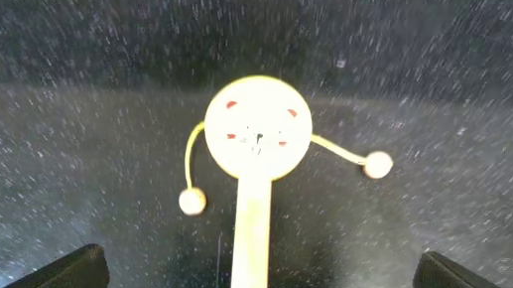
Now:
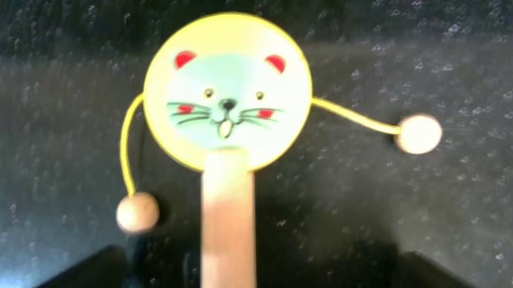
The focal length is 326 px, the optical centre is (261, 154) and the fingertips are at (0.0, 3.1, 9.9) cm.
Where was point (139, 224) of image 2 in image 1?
[192, 209]
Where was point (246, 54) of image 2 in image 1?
[272, 105]
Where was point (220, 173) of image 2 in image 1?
[251, 179]
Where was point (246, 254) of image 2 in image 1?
[264, 232]
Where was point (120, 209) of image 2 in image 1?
[181, 196]
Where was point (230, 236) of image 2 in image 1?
[256, 220]
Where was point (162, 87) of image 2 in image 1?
[216, 121]
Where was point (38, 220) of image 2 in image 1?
[119, 203]
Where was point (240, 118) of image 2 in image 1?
[265, 145]
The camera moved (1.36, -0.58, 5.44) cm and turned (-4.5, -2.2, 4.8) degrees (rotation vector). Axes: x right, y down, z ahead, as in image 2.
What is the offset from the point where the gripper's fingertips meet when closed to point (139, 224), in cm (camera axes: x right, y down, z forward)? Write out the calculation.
In image 1: (192, 209)
Lens distortion: small
With the camera's turn undone = (192, 209) rotated by (4.5, 2.2, -4.8) degrees = (209, 188)
Parallax in x = 209 − 139 = 70 px
Pixels from centre = 209 − 261 = -52 px
Depth = (focal length × move right − pixels from centre × move ahead) ÷ parallax = (326 × 1.36 − (-52) × 5.44) ÷ 70 = (443.36 − (-282.88)) ÷ 70 = 726.24 ÷ 70 = 10.4 cm
Right of the camera = (x − centre x) × depth ÷ focal length = (139 − 261) × 10.4 ÷ 326 = -3.9 cm
Down from the camera = (y − centre y) × depth ÷ focal length = (224 − 154) × 10.4 ÷ 326 = 2.2 cm
From the fingertips = (right, down, depth) − fingertips = (-3.9, 2.2, 10.4) − (0.0, 3.1, 9.9) = (-3.9, -0.9, 0.5) cm
Between the fingers? maybe
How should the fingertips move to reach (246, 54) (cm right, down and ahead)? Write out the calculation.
In image 1: (272, 105)
Lens distortion: small
With the camera's turn undone = (272, 105) rotated by (4.5, 2.2, -4.8) degrees = (280, 77)
Parallax in x = 280 − 246 = 34 px
Pixels from centre = 280 − 261 = 19 px
Depth = (focal length × move right − pixels from centre × move ahead) ÷ parallax = (326 × 1.36 − 19 × 5.44) ÷ 34 = (443.36 − 103.36) ÷ 34 = 340 ÷ 34 = 10.0 cm
Right of the camera = (x − centre x) × depth ÷ focal length = (246 − 261) × 10.0 ÷ 326 = -0.5 cm
Down from the camera = (y − centre y) × depth ÷ focal length = (54 − 154) × 10.0 ÷ 326 = -3.1 cm
From the fingertips = (right, down, depth) − fingertips = (-0.5, -3.1, 10.0) − (0.0, 3.1, 9.9) = (-0.5, -6.2, 0.1) cm
Between the fingers? no
